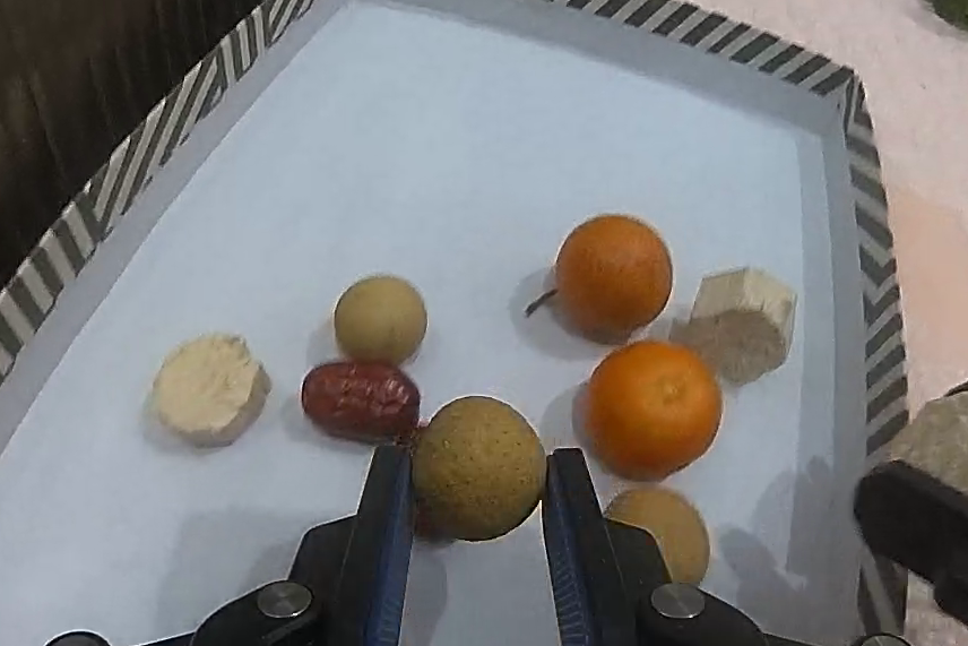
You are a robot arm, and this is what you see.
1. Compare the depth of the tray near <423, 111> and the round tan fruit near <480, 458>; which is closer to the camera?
The round tan fruit is closer to the camera.
